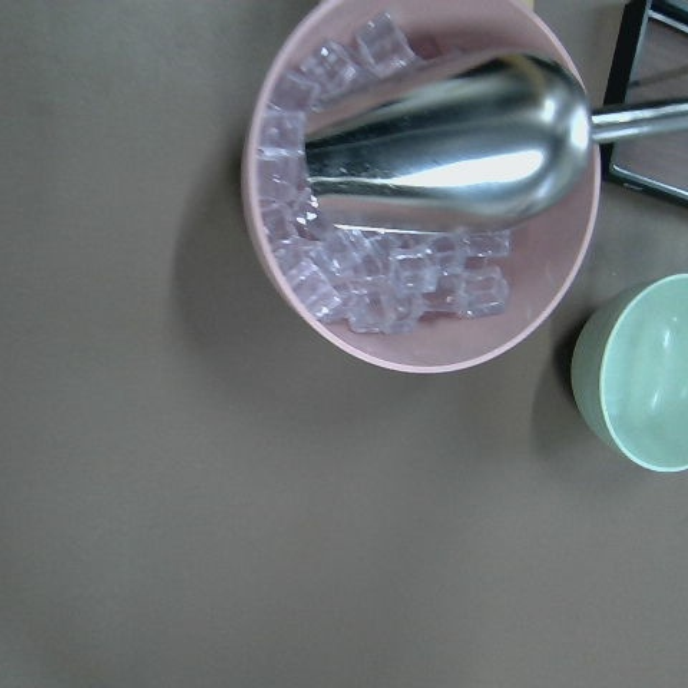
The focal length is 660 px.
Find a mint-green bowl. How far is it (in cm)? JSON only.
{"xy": [642, 351], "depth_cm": 50.5}
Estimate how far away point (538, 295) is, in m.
0.373
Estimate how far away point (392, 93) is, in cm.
32.7
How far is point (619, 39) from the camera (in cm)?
47.8
